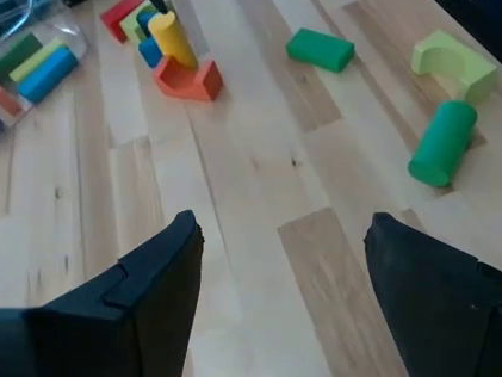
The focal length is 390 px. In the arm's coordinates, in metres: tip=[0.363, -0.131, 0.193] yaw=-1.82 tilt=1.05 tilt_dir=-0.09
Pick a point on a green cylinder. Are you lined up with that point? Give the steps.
Green cylinder: at (442, 142)
Spot straight below the gripper: (336, 365)
Error right in the picture: about 0.097 m
Error up in the picture: about 0.132 m
Picture right, in the arm's axes = (cos(yaw), sin(yaw)) = (cos(-1.82), sin(-1.82)) = (-0.247, -0.969)
Picture up, in the arm's axes = (-sin(yaw), cos(yaw)) = (0.969, -0.247)
Move = error right * picture right + error up * picture up = 0.097 * (-0.247, -0.969) + 0.132 * (0.969, -0.247) = (0.104, -0.127) m
Goal = tip + move = (0.363, -0.131) + (0.104, -0.127) = (0.467, -0.258) m
Distance to move = sqrt(0.104^2 + (-0.127)^2) = 0.164 m
Lined up (within 0.02 m)? 0.164 >= 0.02, so no
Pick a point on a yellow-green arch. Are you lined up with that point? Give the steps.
Yellow-green arch: at (452, 63)
Spot straight below the gripper: (336, 365)
Error right in the picture: about 0.129 m
Error up in the picture: about 0.212 m
Picture right, in the arm's axes = (cos(yaw), sin(yaw)) = (cos(-1.82), sin(-1.82)) = (-0.247, -0.969)
Picture up, in the arm's axes = (-sin(yaw), cos(yaw)) = (0.969, -0.247)
Move = error right * picture right + error up * picture up = 0.129 * (-0.247, -0.969) + 0.212 * (0.969, -0.247) = (0.174, -0.177) m
Goal = tip + move = (0.363, -0.131) + (0.174, -0.177) = (0.537, -0.308) m
Distance to move = sqrt(0.174^2 + (-0.177)^2) = 0.248 m
Lined up (within 0.02 m)? 0.248 >= 0.02, so no
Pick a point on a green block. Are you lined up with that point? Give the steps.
Green block: at (321, 49)
Spot straight below the gripper: (336, 365)
Error right in the picture: about 0.027 m (measured parallel to the ground, though from here the point appears left of the landing spot)
Error up in the picture: about 0.264 m
Picture right, in the arm's axes = (cos(yaw), sin(yaw)) = (cos(-1.82), sin(-1.82)) = (-0.247, -0.969)
Picture up, in the arm's axes = (-sin(yaw), cos(yaw)) = (0.969, -0.247)
Move = error right * picture right + error up * picture up = 0.027 * (-0.247, -0.969) + 0.264 * (0.969, -0.247) = (0.249, -0.091) m
Goal = tip + move = (0.363, -0.131) + (0.249, -0.091) = (0.612, -0.222) m
Distance to move = sqrt(0.249^2 + (-0.091)^2) = 0.265 m
Lined up (within 0.02 m)? 0.265 >= 0.02, so no
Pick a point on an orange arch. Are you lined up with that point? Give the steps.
Orange arch: at (188, 79)
Spot straight below the gripper: (336, 365)
Error right in the picture: about -0.109 m
Error up in the picture: about 0.264 m
Picture right, in the arm's axes = (cos(yaw), sin(yaw)) = (cos(-1.82), sin(-1.82)) = (-0.247, -0.969)
Picture up, in the arm's axes = (-sin(yaw), cos(yaw)) = (0.969, -0.247)
Move = error right * picture right + error up * picture up = -0.109 * (-0.247, -0.969) + 0.264 * (0.969, -0.247) = (0.283, 0.040) m
Goal = tip + move = (0.363, -0.131) + (0.283, 0.040) = (0.646, -0.091) m
Distance to move = sqrt(0.283^2 + 0.040^2) = 0.286 m
Lined up (within 0.02 m)? 0.286 >= 0.02, so no
